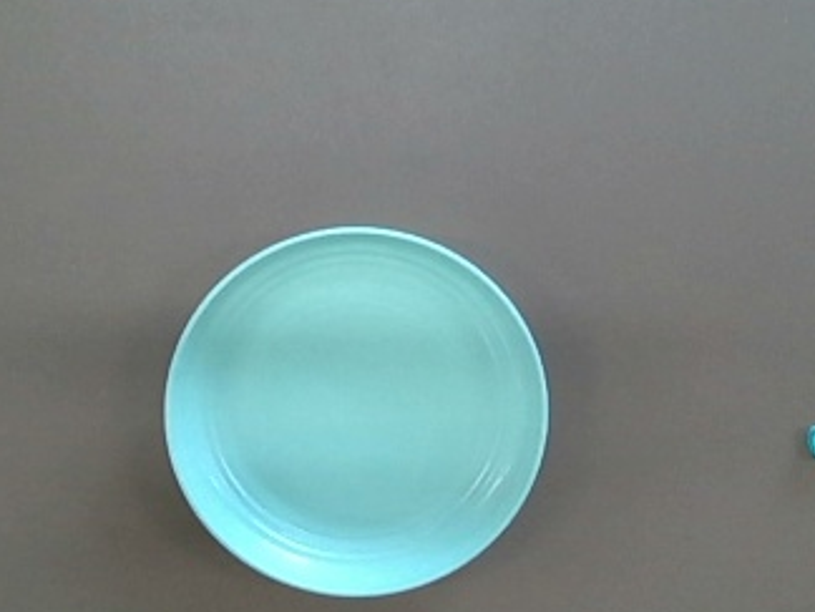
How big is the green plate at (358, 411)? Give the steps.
Real span ≈ 19.7 cm
Opposite edges: (167, 411), (547, 411)
Span in the image = 547 - 167 = 380 px
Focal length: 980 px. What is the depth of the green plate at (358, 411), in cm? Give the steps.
Distance from the camera = focal length · real span / span in the image = 980 · 19.7 / 380 = 50.8 cm
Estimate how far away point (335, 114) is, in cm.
49.5
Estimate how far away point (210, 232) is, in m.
0.506
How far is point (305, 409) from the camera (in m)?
0.524
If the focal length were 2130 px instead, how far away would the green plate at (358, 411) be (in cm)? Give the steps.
Distance from the camera = focal length · real span / span in the image = 2130 · 19.7 / 380 = 110.4 cm
